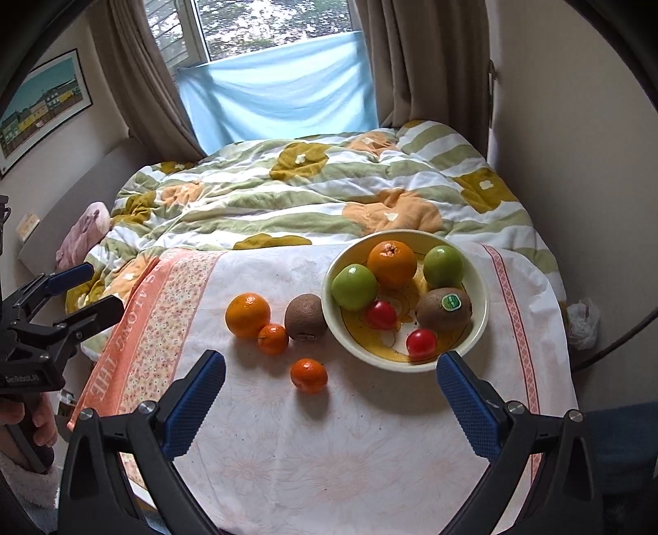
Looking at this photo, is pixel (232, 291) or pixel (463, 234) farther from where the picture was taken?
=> pixel (463, 234)
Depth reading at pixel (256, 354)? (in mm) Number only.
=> 293
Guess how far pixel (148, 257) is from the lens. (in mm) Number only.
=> 798
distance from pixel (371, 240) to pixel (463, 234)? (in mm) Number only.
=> 393
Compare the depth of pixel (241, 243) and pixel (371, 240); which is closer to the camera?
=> pixel (371, 240)
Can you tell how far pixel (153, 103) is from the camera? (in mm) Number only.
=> 910
